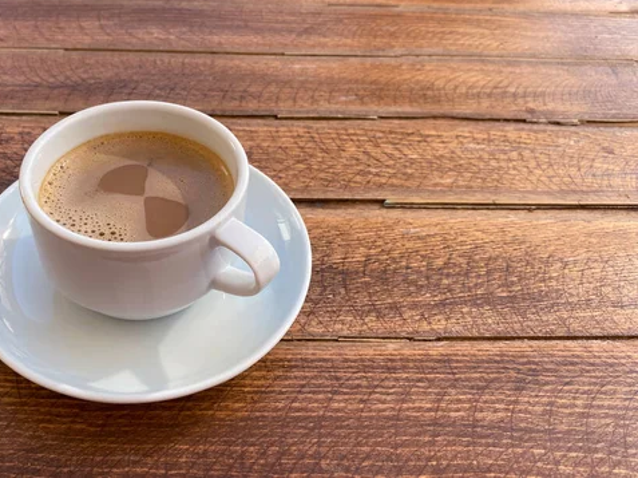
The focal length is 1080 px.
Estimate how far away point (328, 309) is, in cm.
46.8
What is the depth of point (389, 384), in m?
0.44
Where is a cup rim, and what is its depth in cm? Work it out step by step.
Pixel: (131, 245)
Edge pixels: (19, 184), (246, 170)
Span in pixels = sqrt((246 - 19)^2 + (184 - 170)^2) = 227 px
Real span ≈ 9.0 cm
Depth = focal length * real span / span in pixels = 1080 * 9.0 / 227 = 42.8 cm
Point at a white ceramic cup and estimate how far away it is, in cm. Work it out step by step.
Pixel: (158, 259)
Edge pixels: (24, 160), (265, 285)
Span in pixels = sqrt((265 - 24)^2 + (285 - 160)^2) = 271 px
Real span ≈ 10.8 cm
Depth = focal length * real span / span in pixels = 1080 * 10.8 / 271 = 43.0 cm
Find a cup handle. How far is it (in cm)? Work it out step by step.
Pixel: (250, 256)
Edge pixels: (237, 220), (252, 295)
Span in pixels = sqrt((252 - 237)^2 + (295 - 220)^2) = 76 px
Real span ≈ 3.0 cm
Depth = focal length * real span / span in pixels = 1080 * 3.0 / 76 = 42.6 cm
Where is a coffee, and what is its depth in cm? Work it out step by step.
Pixel: (135, 186)
Edge pixels: (39, 193), (232, 180)
Span in pixels = sqrt((232 - 39)^2 + (193 - 180)^2) = 193 px
Real span ≈ 8.5 cm
Depth = focal length * real span / span in pixels = 1080 * 8.5 / 193 = 47.6 cm
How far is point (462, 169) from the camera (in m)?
0.55
